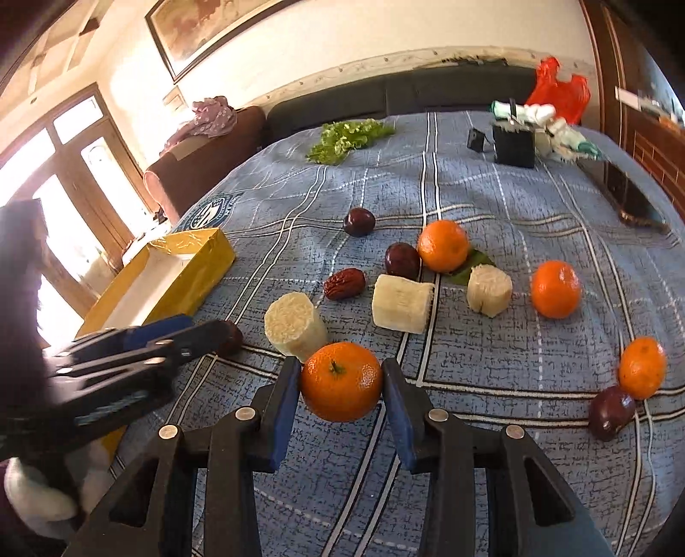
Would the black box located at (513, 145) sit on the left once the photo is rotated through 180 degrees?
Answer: yes
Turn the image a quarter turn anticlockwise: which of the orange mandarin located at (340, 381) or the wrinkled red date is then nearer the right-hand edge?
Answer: the orange mandarin
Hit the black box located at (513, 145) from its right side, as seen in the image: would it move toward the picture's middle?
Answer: yes
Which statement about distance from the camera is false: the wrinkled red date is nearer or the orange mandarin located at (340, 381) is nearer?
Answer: the wrinkled red date is nearer
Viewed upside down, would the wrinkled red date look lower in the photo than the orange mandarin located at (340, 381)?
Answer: yes
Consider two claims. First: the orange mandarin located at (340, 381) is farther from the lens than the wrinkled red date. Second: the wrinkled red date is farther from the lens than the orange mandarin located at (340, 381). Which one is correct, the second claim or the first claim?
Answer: the second claim
